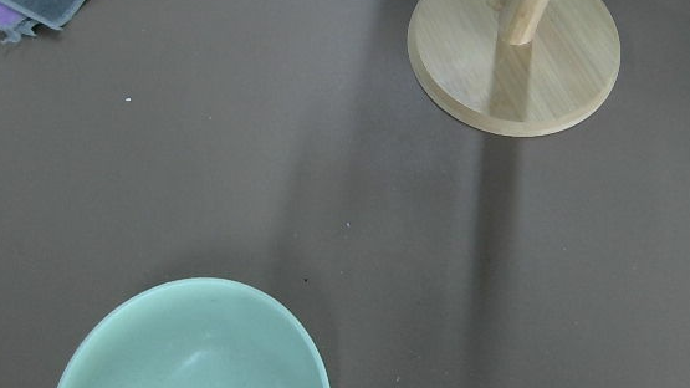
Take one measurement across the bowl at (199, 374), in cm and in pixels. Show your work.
Actual size ≈ 12.6 cm
Edge pixels: (64, 373), (325, 373)
Size in the image = 325 − 64 = 261 px
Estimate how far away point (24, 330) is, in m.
0.343
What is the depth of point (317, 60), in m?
0.418
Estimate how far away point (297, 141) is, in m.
0.392
